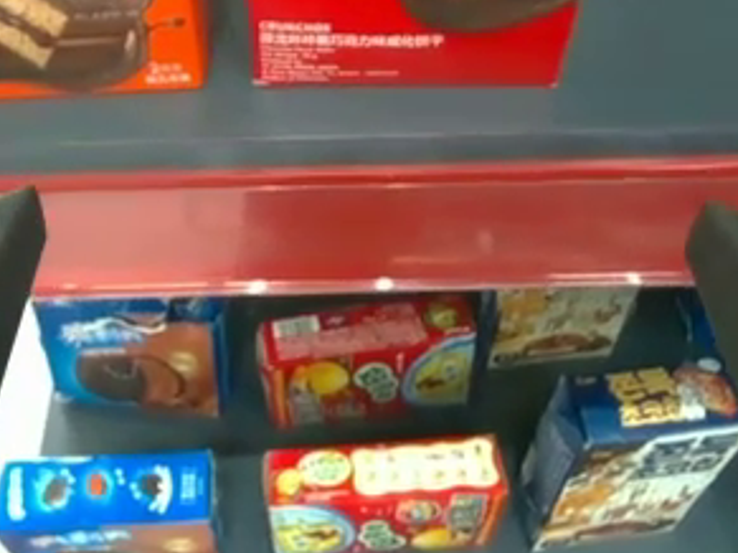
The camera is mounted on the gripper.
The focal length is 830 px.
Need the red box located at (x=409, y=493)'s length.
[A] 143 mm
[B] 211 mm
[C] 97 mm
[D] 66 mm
A
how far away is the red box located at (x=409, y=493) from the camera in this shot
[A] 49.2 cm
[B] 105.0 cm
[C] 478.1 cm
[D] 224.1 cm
A
